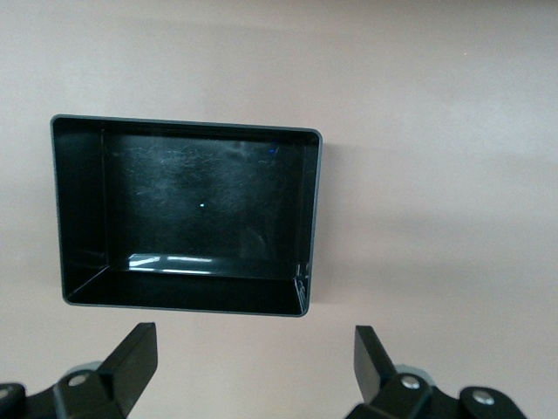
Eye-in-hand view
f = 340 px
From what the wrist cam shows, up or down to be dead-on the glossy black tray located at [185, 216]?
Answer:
up
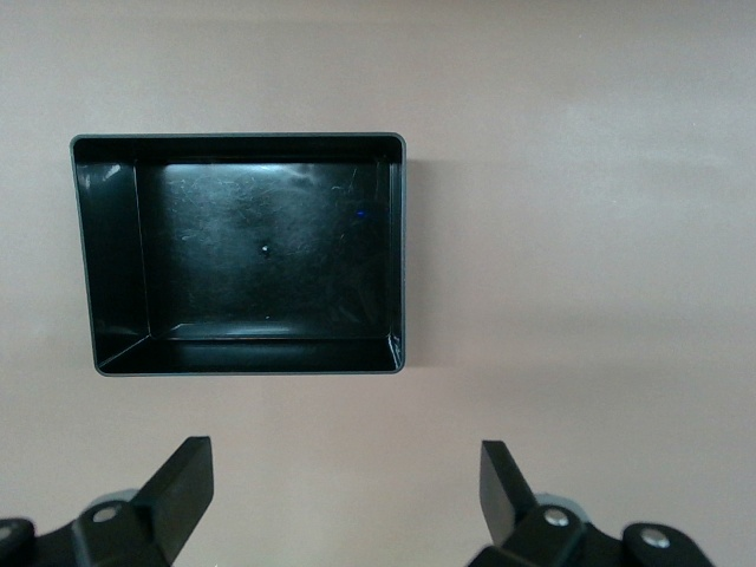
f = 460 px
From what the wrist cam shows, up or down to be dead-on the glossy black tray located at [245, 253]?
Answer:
up
